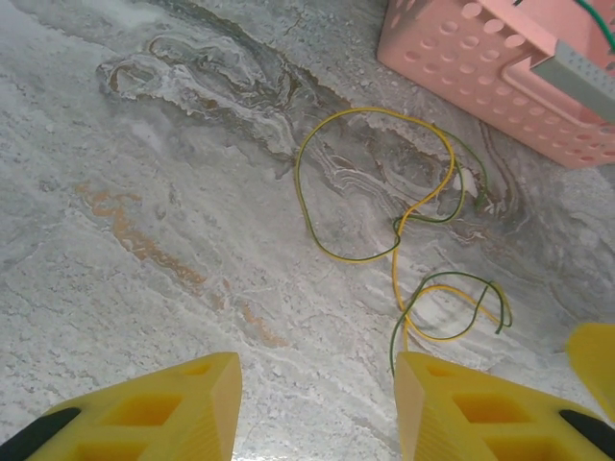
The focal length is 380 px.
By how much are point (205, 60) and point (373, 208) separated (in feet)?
0.407

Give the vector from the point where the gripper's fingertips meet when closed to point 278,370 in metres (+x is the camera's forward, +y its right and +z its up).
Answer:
(0.102, -0.019, -0.037)

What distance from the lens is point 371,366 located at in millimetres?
216

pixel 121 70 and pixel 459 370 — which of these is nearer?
pixel 459 370

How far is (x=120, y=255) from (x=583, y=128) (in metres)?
0.279

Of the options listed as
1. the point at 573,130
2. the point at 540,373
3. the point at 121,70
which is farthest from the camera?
the point at 540,373

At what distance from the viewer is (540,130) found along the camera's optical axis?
25.4cm

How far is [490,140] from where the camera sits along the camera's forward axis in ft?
0.891

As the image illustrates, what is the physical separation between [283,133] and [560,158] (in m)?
0.219

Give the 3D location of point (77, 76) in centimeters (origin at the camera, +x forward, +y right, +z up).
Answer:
(17.3, -10.9, 7.2)

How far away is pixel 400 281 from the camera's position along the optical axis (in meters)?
0.229

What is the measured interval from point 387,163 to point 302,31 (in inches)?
3.69

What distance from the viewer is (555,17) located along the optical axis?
1.021 feet

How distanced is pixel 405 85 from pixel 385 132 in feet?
0.123

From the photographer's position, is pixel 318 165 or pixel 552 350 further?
pixel 552 350

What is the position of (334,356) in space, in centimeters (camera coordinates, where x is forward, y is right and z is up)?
(20.8, 1.3, -6.9)

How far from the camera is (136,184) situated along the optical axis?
0.178 metres

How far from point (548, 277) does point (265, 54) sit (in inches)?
9.95

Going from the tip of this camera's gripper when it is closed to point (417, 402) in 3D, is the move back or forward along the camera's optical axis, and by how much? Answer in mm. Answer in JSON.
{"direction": "back", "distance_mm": 18}

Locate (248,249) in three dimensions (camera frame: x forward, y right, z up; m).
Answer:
(0.196, -0.033, -0.009)

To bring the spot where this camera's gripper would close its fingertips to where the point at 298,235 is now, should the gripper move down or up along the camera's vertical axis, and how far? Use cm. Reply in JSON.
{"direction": "up", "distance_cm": 3.2}

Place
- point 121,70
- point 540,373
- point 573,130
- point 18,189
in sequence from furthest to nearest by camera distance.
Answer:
point 540,373, point 573,130, point 121,70, point 18,189

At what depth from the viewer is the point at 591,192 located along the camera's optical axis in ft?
1.018

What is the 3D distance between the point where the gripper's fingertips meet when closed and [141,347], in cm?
11.3

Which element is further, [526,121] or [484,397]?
[526,121]

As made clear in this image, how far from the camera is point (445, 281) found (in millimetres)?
242

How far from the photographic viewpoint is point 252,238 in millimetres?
197
